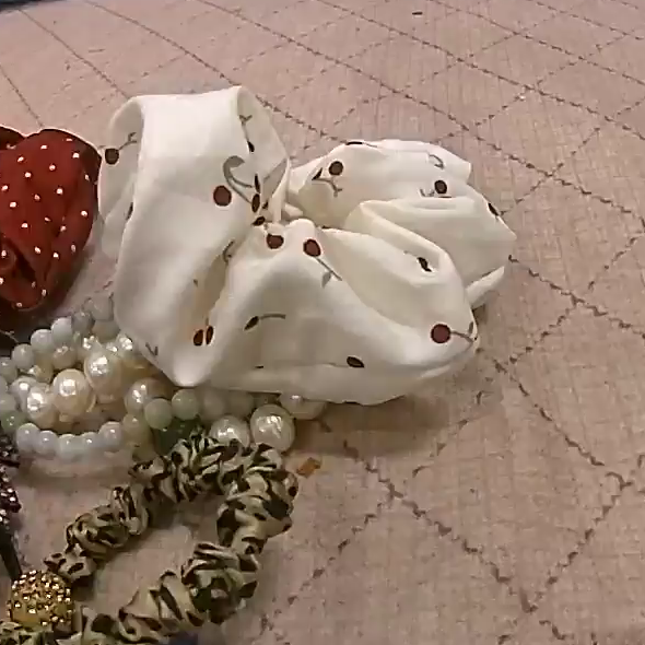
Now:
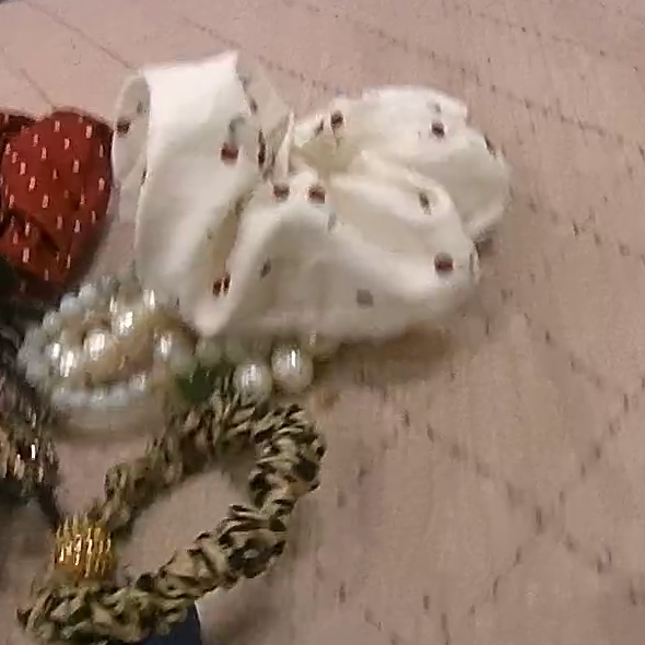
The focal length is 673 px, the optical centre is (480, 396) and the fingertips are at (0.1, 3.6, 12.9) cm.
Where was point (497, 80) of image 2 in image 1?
[499, 139]
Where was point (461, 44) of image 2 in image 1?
[464, 99]
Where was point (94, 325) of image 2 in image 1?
[66, 363]
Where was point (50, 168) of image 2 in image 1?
[33, 191]
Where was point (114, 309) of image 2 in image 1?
[87, 349]
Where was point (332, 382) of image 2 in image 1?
[314, 448]
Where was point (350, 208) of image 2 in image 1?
[346, 263]
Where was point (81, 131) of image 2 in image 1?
[68, 155]
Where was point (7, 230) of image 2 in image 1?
out of view
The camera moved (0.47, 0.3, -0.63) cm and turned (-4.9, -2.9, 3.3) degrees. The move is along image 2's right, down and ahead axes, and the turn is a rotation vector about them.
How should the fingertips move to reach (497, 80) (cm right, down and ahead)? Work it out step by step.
Match in image 1: (499, 139)
Lens distortion: too large to triangulate
Depth ≈ 19.2 cm
Right of the camera ≈ 0.6 cm
Down from the camera ≈ -9.8 cm
Offset = (right, down, depth) - fingertips = (0.6, -9.8, 19.2) - (0.1, 3.6, 12.9) = (0.5, -13.4, 6.3) cm
Would closing now pinch that exact spot? no
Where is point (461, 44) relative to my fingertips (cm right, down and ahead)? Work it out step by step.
Match in image 1: (464, 99)
Lens distortion: too large to triangulate
Depth ≈ 20.6 cm
Right of the camera ≈ -0.6 cm
Down from the camera ≈ -12.0 cm
Offset = (right, down, depth) - fingertips = (-0.6, -12.0, 20.6) - (0.1, 3.6, 12.9) = (-0.7, -15.6, 7.7) cm
Would closing now pinch that exact spot? no
